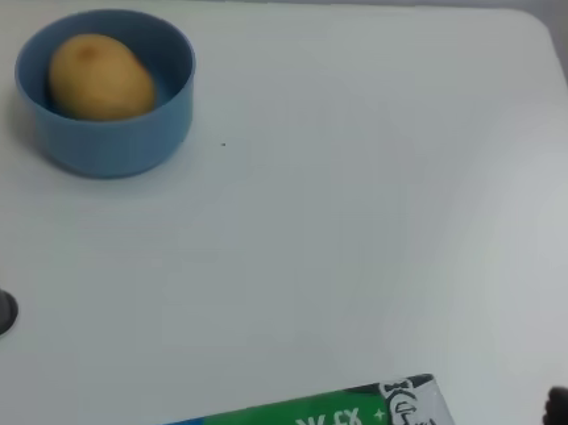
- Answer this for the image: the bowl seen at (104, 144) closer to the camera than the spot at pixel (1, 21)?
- yes
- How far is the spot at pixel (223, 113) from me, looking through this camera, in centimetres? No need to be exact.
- ~57 cm
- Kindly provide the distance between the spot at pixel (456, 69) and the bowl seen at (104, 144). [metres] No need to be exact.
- ~0.28 m
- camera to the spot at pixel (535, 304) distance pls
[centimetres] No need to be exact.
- ~46 cm
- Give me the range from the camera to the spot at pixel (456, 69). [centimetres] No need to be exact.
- ~61 cm
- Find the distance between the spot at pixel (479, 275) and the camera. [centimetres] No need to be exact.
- ~47 cm
